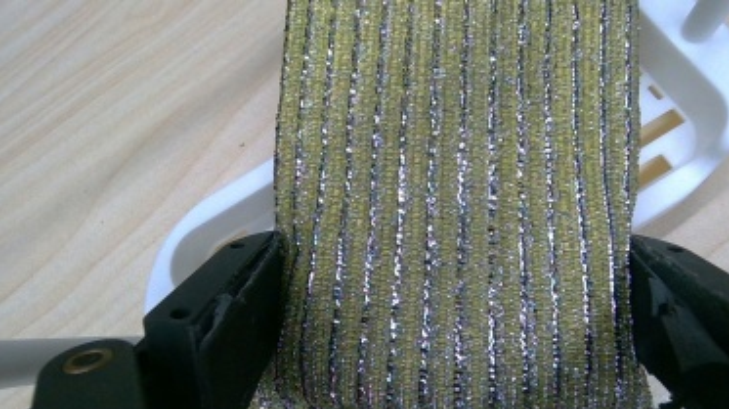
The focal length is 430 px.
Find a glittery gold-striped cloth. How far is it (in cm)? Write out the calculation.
Position in the image: (458, 149)
Opposite edges: (278, 227), (628, 227)
Span in pixels = 628 - 278 = 350 px
Real span ~ 7.3 cm
Distance from the camera = focal length * real span / span in pixels = 430 * 7.3 / 350 = 9.0 cm
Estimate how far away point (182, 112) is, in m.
0.154
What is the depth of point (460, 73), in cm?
9.1
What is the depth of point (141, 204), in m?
0.148
